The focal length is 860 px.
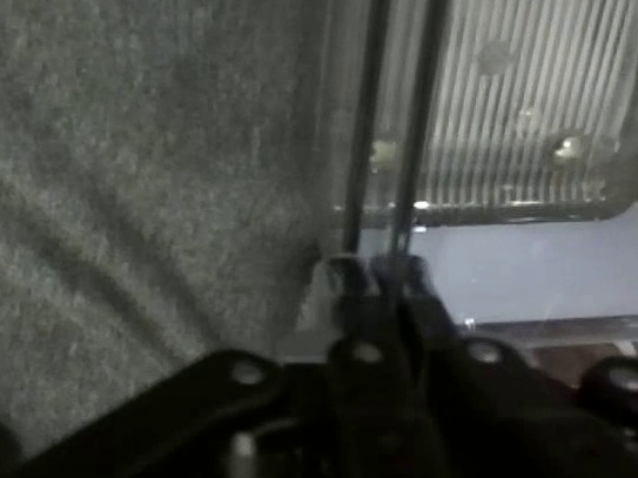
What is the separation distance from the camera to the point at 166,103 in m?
0.234

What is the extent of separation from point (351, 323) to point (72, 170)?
124 mm

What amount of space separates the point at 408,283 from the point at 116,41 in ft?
0.371

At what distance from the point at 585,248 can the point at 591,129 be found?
0.035 metres

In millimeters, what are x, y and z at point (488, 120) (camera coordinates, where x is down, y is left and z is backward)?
(-34, -47, -249)

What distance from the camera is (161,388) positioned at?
115 millimetres

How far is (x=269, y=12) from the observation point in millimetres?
229

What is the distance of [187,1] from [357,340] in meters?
0.125

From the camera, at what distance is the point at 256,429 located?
11.6 cm

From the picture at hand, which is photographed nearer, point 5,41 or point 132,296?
point 5,41

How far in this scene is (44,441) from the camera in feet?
0.926

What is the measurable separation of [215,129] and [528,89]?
0.088 metres

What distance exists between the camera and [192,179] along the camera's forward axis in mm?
247

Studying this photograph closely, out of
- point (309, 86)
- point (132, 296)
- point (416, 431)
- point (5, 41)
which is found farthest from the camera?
point (132, 296)

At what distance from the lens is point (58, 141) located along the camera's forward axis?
0.762ft

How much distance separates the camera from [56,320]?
260mm

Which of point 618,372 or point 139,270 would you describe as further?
point 139,270

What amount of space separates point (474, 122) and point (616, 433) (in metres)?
0.153

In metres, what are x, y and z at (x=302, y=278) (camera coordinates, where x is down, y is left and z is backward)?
(0.013, 0.006, -0.273)

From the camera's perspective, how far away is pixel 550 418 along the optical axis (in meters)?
0.107

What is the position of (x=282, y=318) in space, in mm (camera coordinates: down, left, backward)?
(26, 12, -279)

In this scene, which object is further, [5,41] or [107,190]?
[107,190]

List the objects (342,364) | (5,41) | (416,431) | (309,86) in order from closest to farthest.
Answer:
(416,431) → (342,364) → (5,41) → (309,86)
